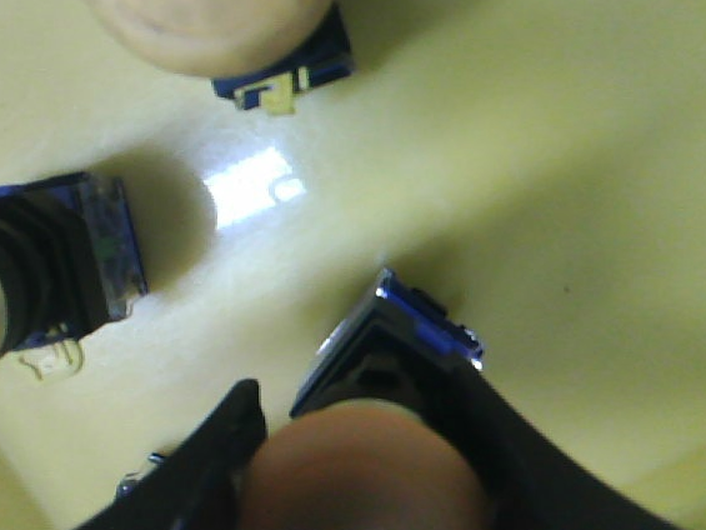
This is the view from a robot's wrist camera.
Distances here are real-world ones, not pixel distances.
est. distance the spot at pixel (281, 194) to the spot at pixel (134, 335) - 6 cm
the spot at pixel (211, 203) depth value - 16 cm
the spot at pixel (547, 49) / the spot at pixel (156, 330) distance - 13 cm
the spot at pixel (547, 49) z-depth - 15 cm
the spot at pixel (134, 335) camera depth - 17 cm
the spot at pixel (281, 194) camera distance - 16 cm
